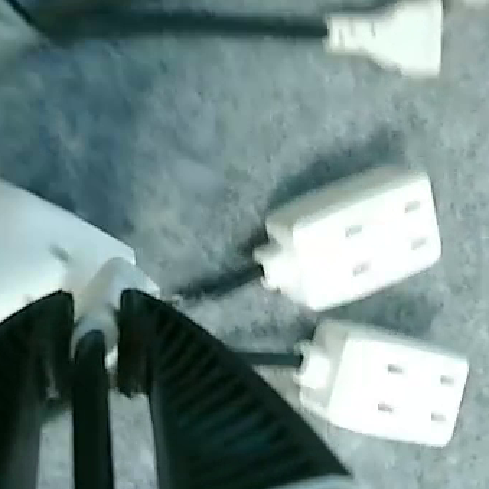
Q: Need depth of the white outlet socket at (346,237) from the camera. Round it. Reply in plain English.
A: I'd say 7 inches.
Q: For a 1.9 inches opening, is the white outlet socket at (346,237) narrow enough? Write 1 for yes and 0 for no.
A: 1
